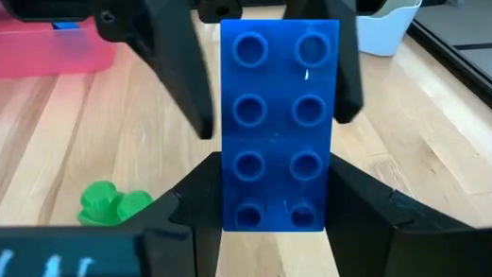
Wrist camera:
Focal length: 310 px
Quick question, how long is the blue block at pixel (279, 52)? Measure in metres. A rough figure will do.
0.06 m

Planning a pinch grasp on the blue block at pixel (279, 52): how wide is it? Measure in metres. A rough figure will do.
0.03 m

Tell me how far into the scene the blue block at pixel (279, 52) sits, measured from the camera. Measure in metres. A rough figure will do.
0.08 m

